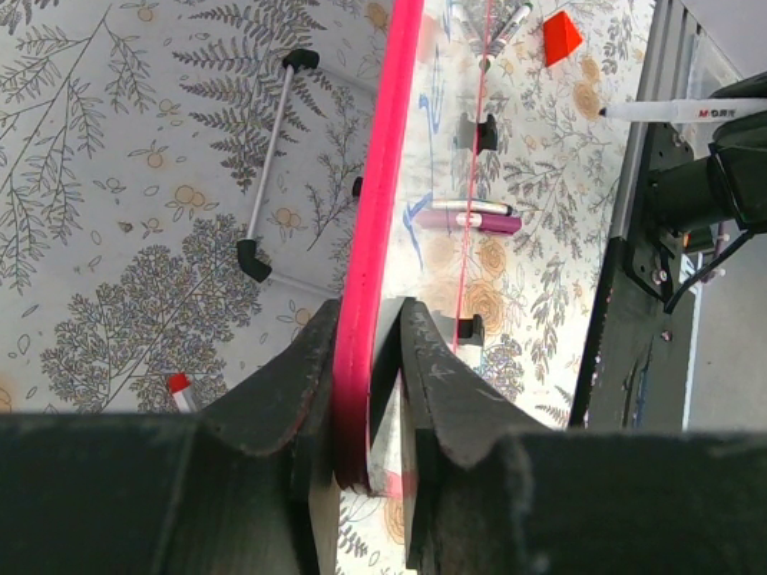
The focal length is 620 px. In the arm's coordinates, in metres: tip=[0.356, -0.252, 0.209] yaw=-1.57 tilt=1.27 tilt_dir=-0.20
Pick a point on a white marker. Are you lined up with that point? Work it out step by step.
White marker: pixel (681, 109)
Spot straight below the gripper: (157, 385)
Offset right in the picture ≈ 0.150 m
Offset up in the picture ≈ 0.104 m
Picture right, in the arm's axes = (cos(yaw), sin(yaw)) = (cos(-1.57), sin(-1.57)) = (0.001, -1.000)
Picture up, in the arm's axes = (-sin(yaw), cos(yaw)) = (1.000, 0.001)
Move = offset right × picture right + offset up × picture up = 0.150 × (0.001, -1.000) + 0.104 × (1.000, 0.001) = (0.104, -0.150) m
Target = tip + move = (0.356, -0.252) + (0.104, -0.150) = (0.460, -0.402) m
Distance to move = √(0.104² + (-0.150)²) = 0.183 m
Lined up (within 0.02 m)? 0.183 ≥ 0.02, so no
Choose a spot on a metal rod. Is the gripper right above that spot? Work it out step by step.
Metal rod: pixel (251, 231)
Spot straight below the gripper: (157, 385)
Offset right in the picture ≈ 0.042 m
Offset up in the picture ≈ 0.089 m
Picture right, in the arm's axes = (cos(yaw), sin(yaw)) = (cos(-1.57), sin(-1.57)) = (0.001, -1.000)
Picture up, in the arm's axes = (-sin(yaw), cos(yaw)) = (1.000, 0.001)
Move = offset right × picture right + offset up × picture up = 0.042 × (0.001, -1.000) + 0.089 × (1.000, 0.001) = (0.089, -0.042) m
Target = tip + move = (0.356, -0.252) + (0.089, -0.042) = (0.445, -0.294) m
Distance to move = √(0.089² + (-0.042)²) = 0.098 m
Lined up (within 0.02 m)? 0.098 ≥ 0.02, so no
